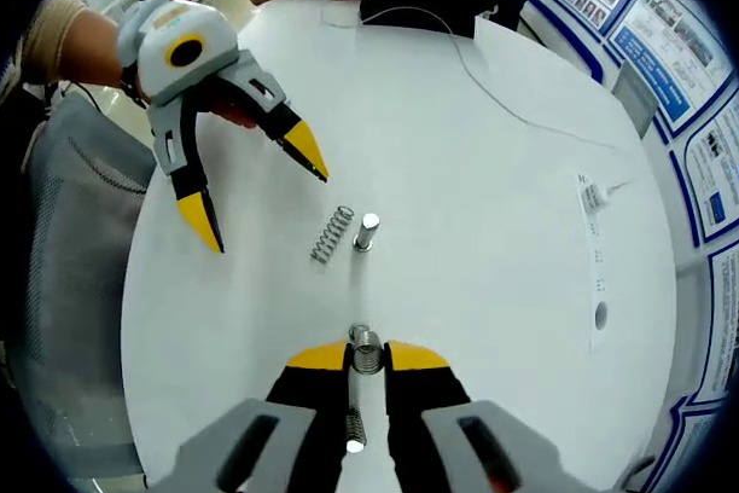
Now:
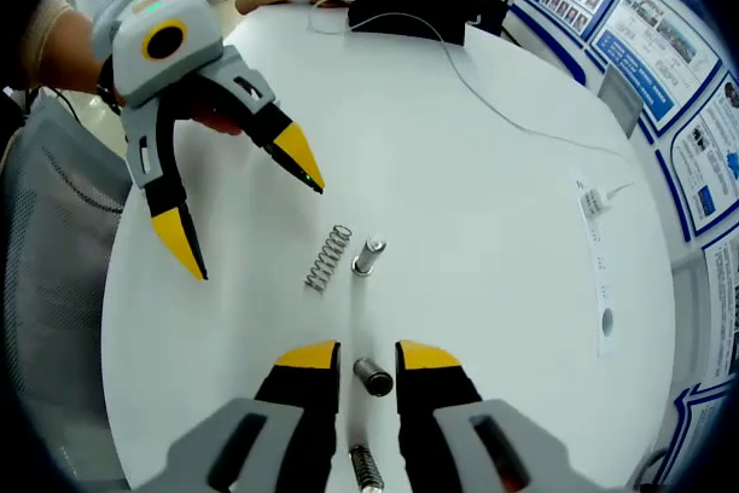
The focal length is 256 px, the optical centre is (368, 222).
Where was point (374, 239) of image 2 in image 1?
[369, 218]
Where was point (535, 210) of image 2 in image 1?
[532, 201]
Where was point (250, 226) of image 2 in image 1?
[264, 207]
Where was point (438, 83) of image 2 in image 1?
[444, 77]
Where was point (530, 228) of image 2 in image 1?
[525, 218]
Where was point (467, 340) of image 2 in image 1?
[456, 318]
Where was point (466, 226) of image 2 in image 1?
[461, 212]
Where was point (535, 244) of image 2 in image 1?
[529, 233]
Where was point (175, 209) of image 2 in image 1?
[198, 193]
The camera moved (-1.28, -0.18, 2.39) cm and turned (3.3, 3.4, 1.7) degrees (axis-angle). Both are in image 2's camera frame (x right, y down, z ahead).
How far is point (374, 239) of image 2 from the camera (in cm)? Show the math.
In image 1: (369, 218)
Lens distortion: small
Corrected for the turn = (369, 218) rotated by (-3.3, -3.4, -1.7) degrees = (354, 233)
Disparity in x = 354 - 374 = -20 px
Pixels from centre = 354 - 368 = -14 px
Depth = (focal length * move right - pixels from centre * move ahead) / disparity = (256 * (-1.28) - (-14) * 2.39) / (-20) = (-327.68 - (-33.46)) / (-20) = -294.22 / (-20) = 14.7 cm
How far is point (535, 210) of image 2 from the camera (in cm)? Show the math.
In image 1: (532, 201)
Lens distortion: too large to triangulate
Depth ~ 25.4 cm
